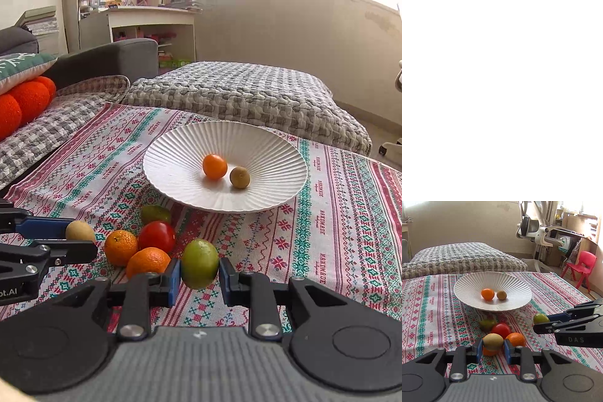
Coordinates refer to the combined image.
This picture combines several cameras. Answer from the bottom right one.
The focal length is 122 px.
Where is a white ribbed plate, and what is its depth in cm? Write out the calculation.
Pixel: (464, 285)
Opposite edges: (453, 289), (532, 294)
Apparent size = sqrt((532 - 453)^2 + (294 - 289)^2) = 79 px
Physical size: about 20.5 cm
Depth = focal length * physical size / apparent size = 122 * 20.5 / 79 = 31.7 cm
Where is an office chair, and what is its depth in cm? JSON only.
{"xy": [536, 228], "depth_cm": 103.1}
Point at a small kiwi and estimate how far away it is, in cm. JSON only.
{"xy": [501, 295], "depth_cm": 32.8}
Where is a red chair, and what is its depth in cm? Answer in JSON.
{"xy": [583, 264], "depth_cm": 120.0}
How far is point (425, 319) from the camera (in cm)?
25.9
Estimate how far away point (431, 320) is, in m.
0.259
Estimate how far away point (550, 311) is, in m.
0.321
